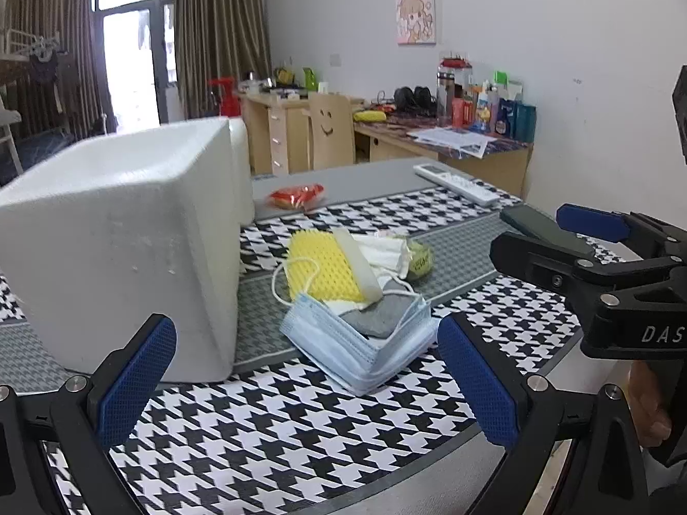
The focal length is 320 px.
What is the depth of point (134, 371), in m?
0.075
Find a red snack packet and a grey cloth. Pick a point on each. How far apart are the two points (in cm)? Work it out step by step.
Red snack packet: pixel (296, 196), depth ≈ 46.9 cm
Grey cloth: pixel (379, 319), depth ≈ 25.1 cm
Difference across the image ≈ 14.2 cm
Depth difference = 46.9 - 25.1 = 21.8 cm
Total distance = √(difference across the image² + depth difference²) = √(14.2² + 21.8²) = 26.0 cm
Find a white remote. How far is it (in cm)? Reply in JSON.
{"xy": [476, 193], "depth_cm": 47.4}
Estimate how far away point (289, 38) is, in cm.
284.2
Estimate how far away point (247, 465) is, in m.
0.153
